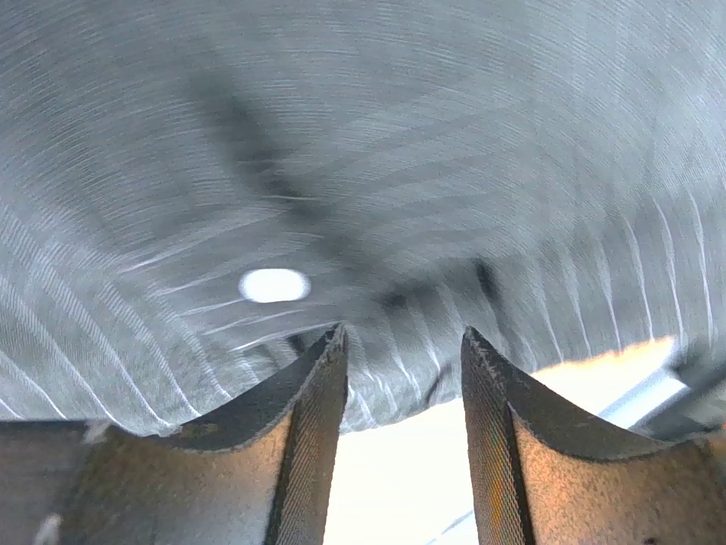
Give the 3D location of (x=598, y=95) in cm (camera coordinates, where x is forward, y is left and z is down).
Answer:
(14.3, -7.1, -5.4)

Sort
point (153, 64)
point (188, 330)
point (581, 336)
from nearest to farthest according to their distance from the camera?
point (153, 64) → point (188, 330) → point (581, 336)

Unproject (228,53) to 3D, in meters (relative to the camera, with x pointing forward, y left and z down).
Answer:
(0.127, 0.034, -0.055)

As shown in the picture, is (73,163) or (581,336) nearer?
(73,163)

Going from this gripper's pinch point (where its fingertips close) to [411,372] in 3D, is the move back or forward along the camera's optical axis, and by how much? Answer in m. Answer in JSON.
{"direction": "forward", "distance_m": 0.064}

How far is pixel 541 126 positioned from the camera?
149 millimetres

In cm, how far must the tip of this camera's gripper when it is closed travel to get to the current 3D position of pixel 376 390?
7.5

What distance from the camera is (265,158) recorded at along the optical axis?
149 mm

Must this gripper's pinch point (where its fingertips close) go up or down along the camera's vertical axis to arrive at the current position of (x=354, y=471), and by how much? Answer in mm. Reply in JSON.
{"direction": "down", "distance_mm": 86}

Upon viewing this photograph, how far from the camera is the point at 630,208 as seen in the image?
0.557ft

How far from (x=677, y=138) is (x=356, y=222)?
4.31 inches

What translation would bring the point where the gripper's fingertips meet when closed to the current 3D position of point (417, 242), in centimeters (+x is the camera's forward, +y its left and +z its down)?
(2.9, -0.7, -3.1)

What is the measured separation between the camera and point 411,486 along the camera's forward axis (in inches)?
11.22

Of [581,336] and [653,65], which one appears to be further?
[581,336]

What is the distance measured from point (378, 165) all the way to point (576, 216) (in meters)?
0.08

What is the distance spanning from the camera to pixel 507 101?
0.470 ft

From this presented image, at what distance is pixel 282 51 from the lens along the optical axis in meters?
0.13

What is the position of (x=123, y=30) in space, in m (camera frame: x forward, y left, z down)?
(0.121, 0.056, -0.057)

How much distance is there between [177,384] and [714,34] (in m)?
0.21

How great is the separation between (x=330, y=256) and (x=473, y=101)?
0.233 feet

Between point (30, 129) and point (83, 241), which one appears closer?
point (30, 129)

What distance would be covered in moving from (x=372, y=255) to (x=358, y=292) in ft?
0.06

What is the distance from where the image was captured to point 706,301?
0.669 ft

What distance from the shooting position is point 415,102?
0.14 metres

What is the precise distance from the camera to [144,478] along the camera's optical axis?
0.132 feet

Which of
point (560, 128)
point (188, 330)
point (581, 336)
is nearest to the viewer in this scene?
point (560, 128)

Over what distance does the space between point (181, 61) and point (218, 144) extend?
0.079 feet
